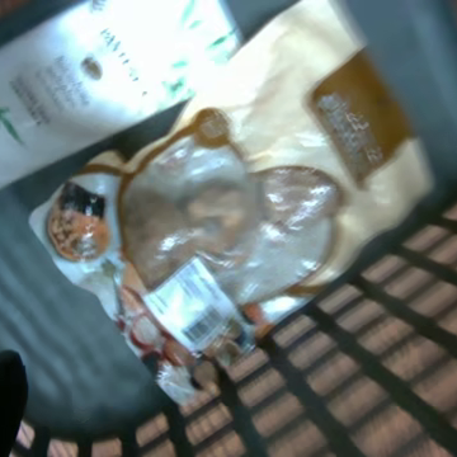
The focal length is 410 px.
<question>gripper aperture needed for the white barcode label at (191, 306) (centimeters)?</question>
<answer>I'd estimate 3.7 centimeters.</answer>
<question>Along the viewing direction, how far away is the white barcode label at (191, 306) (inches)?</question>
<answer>I'd say 9.2 inches.</answer>
